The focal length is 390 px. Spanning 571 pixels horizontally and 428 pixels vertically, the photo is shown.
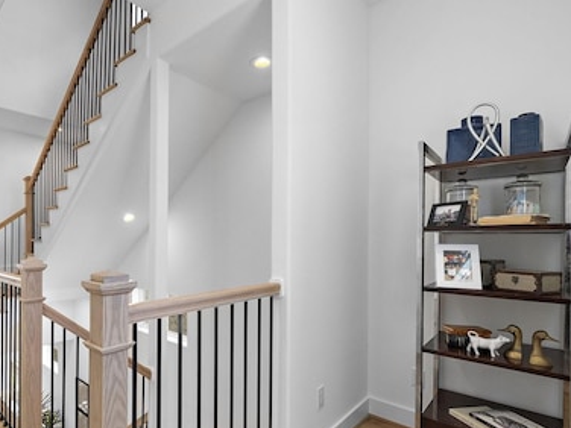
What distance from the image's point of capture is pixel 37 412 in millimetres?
1704

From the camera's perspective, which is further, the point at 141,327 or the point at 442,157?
the point at 141,327

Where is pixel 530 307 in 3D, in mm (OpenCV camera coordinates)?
(1195, 480, 2136)

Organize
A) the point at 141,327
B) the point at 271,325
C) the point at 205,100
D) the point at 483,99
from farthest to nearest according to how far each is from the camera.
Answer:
the point at 141,327
the point at 205,100
the point at 483,99
the point at 271,325

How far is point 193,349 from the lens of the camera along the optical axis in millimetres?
3485

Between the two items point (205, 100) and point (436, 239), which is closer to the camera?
point (436, 239)

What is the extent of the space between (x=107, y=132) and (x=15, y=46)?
2.25m

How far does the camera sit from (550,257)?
2109 millimetres

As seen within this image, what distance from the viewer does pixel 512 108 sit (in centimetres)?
227

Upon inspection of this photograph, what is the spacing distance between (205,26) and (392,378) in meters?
2.41

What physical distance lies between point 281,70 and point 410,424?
215 cm

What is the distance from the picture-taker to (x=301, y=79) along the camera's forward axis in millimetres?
1973

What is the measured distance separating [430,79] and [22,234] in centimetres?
476

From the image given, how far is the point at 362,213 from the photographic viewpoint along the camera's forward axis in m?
2.56

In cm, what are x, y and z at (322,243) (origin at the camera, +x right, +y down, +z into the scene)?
(18, 16, 210)

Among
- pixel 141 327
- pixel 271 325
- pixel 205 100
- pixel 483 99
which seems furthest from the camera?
pixel 141 327

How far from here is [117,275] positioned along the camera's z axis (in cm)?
106

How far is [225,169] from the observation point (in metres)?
3.69

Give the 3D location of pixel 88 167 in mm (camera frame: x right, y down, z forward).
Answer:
(-1749, -407, 3196)

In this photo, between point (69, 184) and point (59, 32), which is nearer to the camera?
point (69, 184)

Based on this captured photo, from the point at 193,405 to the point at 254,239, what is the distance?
1631 millimetres

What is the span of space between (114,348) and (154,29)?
2304 mm

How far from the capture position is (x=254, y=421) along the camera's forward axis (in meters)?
2.79
